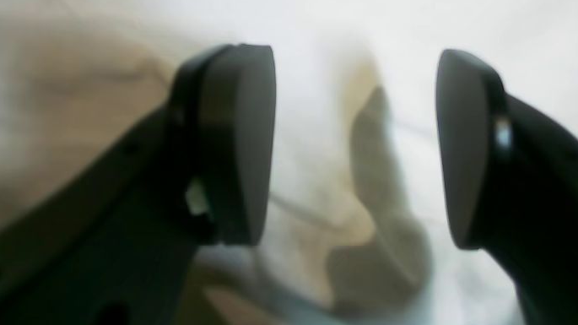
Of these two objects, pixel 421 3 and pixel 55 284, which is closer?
pixel 55 284

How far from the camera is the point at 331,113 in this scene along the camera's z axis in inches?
5.87

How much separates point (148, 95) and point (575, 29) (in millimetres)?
148

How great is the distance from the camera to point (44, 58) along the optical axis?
0.461 ft

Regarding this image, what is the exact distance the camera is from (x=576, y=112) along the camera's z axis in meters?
0.157

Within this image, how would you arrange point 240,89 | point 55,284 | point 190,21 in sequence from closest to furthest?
point 55,284, point 240,89, point 190,21

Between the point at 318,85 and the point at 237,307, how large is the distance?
0.075 m

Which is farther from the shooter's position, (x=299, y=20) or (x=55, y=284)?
(x=299, y=20)

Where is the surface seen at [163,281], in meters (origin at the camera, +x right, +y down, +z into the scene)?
(-0.022, 0.021, 0.090)

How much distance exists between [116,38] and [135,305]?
3.46 inches

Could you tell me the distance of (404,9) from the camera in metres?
0.146

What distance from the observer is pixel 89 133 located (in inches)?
5.72

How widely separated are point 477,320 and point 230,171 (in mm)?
122

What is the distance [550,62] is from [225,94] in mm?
127

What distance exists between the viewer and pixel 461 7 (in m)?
0.147

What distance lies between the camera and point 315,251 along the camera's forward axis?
0.155 m

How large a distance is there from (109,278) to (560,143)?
0.076 meters

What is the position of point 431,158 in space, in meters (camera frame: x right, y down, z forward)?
(0.049, -0.001, 0.153)

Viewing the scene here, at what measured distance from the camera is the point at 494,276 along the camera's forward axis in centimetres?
16.2

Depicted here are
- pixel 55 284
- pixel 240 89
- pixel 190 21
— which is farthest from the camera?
pixel 190 21

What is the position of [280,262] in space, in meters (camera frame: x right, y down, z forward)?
(-0.002, 0.032, 0.155)

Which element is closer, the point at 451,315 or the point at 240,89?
the point at 240,89

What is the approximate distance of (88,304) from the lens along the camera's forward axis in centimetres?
7.0
